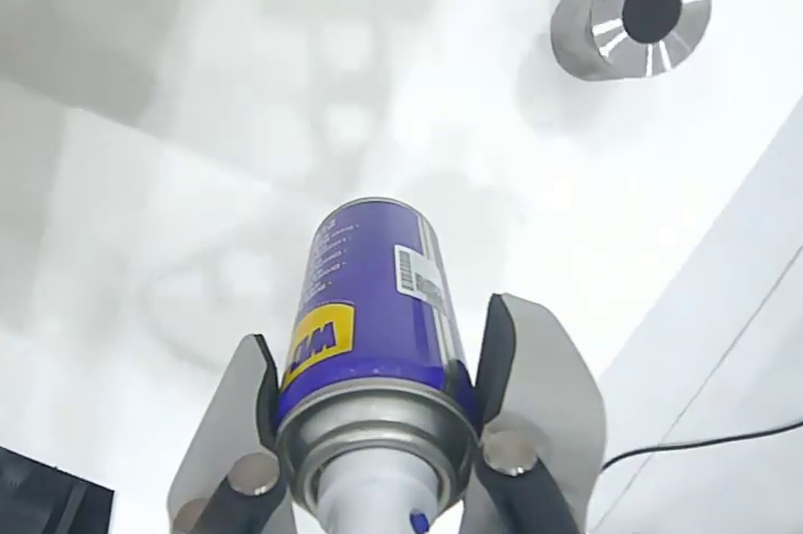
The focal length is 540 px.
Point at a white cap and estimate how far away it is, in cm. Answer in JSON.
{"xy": [370, 499], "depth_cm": 9.1}
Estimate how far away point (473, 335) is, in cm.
26.4
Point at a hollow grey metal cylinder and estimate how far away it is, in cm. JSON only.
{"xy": [635, 18], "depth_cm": 16.1}
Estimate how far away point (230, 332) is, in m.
0.268
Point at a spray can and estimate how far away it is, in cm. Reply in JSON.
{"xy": [374, 414], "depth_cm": 9.5}
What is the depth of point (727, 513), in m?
1.052
